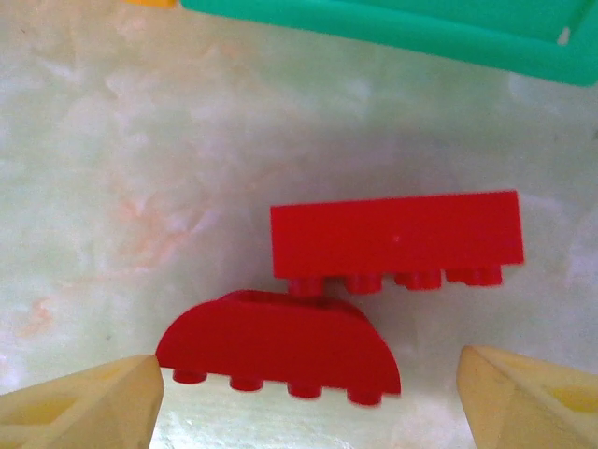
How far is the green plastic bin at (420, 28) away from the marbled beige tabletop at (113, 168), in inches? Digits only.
4.4

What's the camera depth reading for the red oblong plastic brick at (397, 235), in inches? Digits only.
3.6

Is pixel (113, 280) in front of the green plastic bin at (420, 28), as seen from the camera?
No.

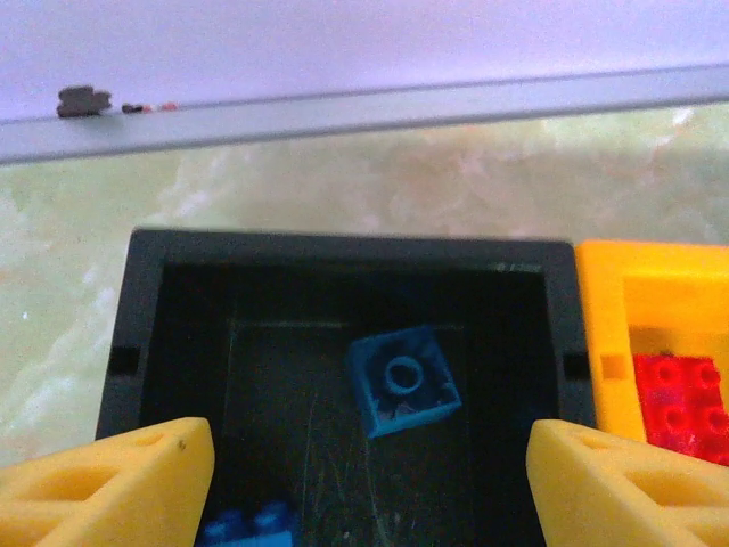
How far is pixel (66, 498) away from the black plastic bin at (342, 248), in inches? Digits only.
3.0

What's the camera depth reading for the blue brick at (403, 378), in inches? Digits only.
6.6

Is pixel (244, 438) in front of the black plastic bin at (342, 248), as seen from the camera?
No.

